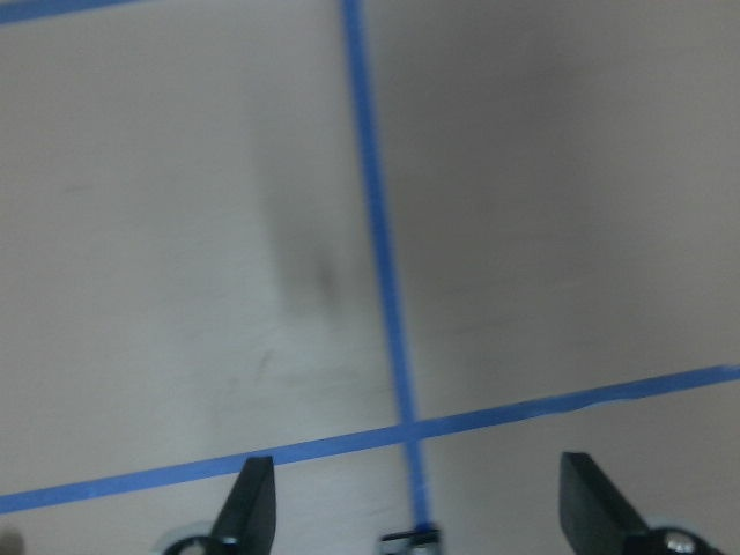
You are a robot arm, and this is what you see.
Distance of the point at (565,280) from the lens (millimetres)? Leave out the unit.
286
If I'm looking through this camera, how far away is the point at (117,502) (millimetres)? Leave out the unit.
285
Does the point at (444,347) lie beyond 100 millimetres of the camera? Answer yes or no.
Yes.
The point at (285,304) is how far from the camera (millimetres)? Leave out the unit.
279
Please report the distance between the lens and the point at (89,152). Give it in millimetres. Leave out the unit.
266
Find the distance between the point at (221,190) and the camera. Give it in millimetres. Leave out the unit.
271
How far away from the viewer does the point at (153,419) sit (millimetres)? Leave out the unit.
282
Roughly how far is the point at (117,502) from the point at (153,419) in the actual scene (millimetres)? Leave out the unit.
50
